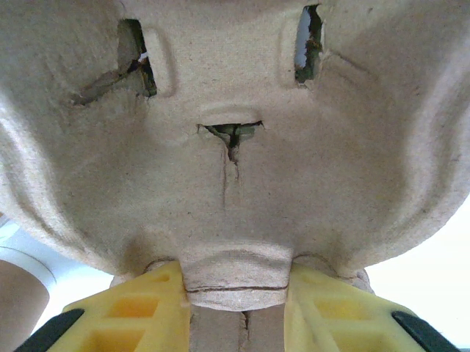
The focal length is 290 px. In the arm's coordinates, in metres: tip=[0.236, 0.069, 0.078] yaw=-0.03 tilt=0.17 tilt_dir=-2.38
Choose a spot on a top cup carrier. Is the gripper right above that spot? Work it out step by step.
Top cup carrier: pixel (235, 110)
Where the gripper would land: (237, 279)
Offset right in the picture ≈ -0.004 m
Offset up in the picture ≈ 0.046 m
Picture right, in the arm's axes = (cos(yaw), sin(yaw)) = (cos(-0.03), sin(-0.03)) = (1.000, -0.030)
Picture up, in the arm's axes = (-sin(yaw), cos(yaw)) = (0.030, 1.000)
Move = offset right × picture right + offset up × picture up = -0.004 × (1.000, -0.030) + 0.046 × (0.030, 1.000) = (-0.003, 0.046) m
Target = tip + move = (0.236, 0.069) + (-0.003, 0.046) = (0.233, 0.115) m
Distance to move = √((-0.003)² + 0.046²) = 0.046 m
Lined up (within 0.02 m)? 0.046 ≥ 0.02, so no
